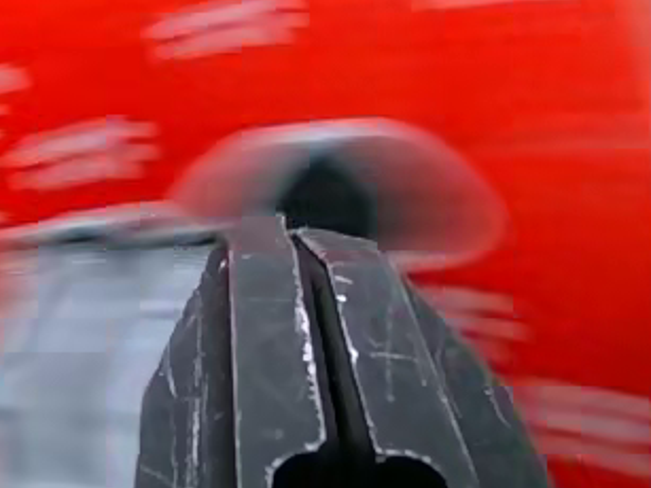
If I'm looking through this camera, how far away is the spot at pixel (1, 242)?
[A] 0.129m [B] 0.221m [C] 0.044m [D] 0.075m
[A] 0.129m

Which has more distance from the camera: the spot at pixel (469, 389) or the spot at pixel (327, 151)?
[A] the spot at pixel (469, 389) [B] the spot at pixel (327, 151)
[B] the spot at pixel (327, 151)

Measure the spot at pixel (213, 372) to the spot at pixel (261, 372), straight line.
0.004m

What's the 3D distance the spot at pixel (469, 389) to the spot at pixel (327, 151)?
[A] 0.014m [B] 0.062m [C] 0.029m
[B] 0.062m

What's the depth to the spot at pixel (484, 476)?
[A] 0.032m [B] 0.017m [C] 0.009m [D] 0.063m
[D] 0.063m

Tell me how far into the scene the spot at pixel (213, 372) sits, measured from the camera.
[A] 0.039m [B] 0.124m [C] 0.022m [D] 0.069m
[D] 0.069m

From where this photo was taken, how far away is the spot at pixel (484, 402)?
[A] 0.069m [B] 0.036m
[A] 0.069m

